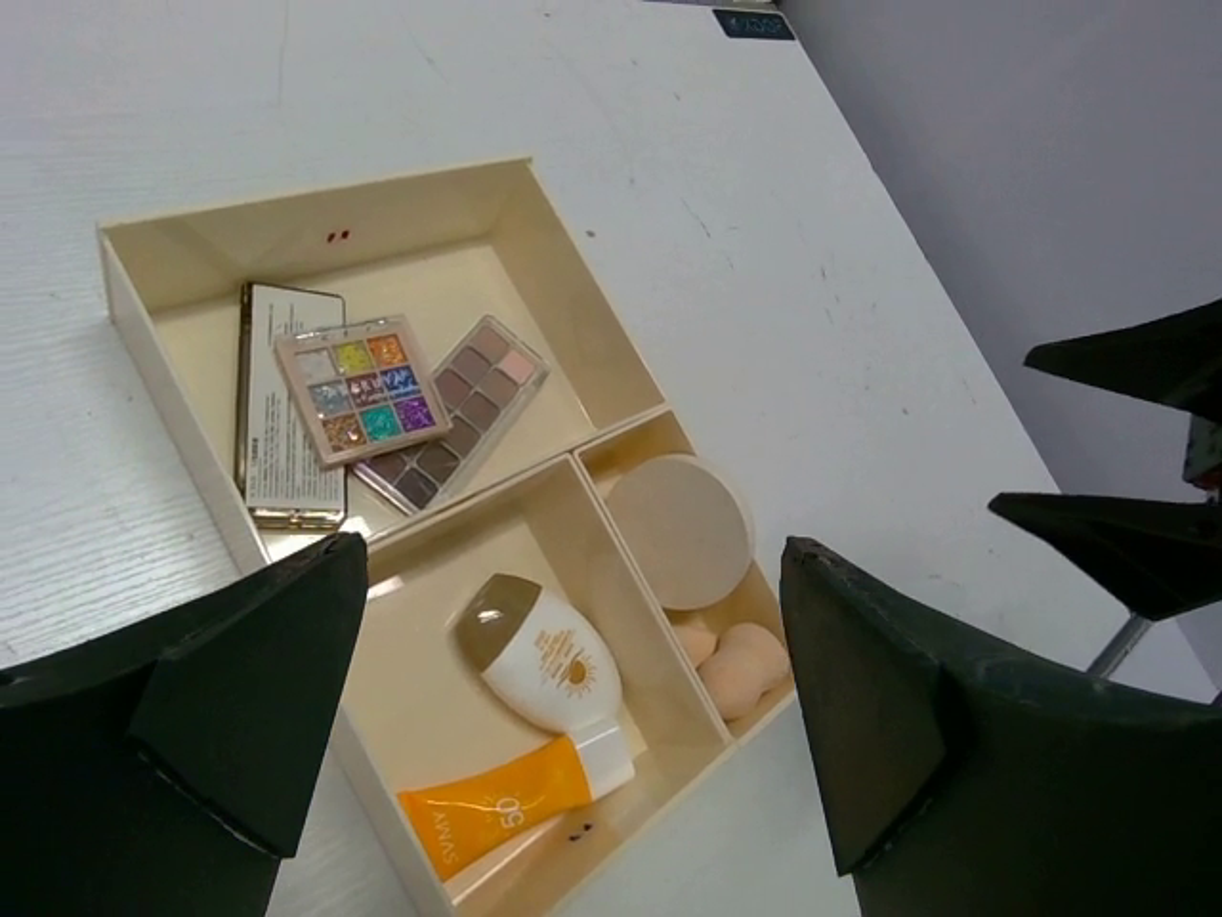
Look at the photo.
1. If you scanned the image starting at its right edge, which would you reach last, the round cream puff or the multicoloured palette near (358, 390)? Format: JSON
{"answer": "the multicoloured palette"}
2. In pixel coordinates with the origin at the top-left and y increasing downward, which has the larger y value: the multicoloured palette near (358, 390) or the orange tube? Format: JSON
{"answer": "the orange tube"}
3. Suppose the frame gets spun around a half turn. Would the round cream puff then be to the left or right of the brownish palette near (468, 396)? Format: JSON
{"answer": "left"}
